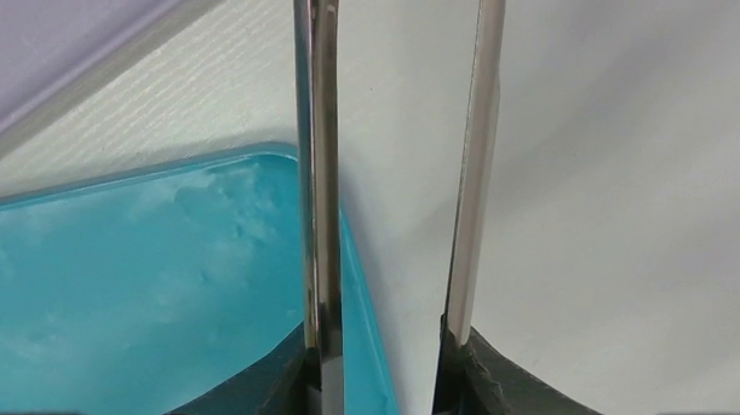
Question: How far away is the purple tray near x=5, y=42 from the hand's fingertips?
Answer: 0.142 m

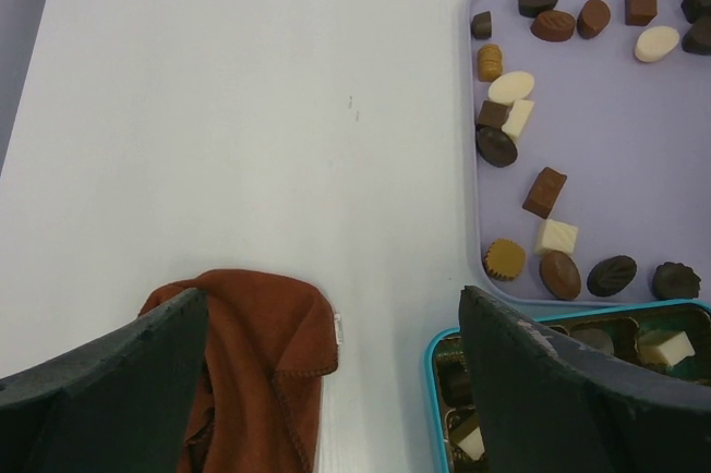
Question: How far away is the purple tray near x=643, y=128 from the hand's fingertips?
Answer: 0.362 m

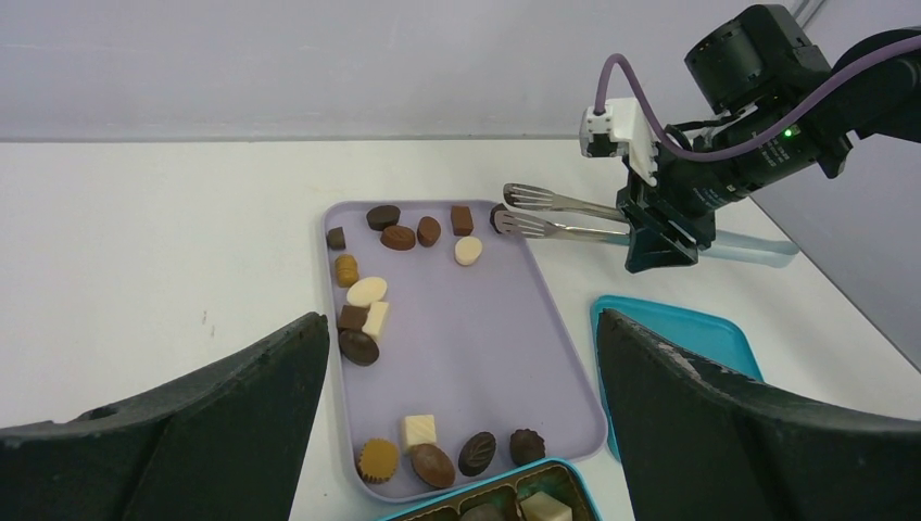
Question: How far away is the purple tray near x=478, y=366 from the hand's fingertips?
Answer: 0.285 m

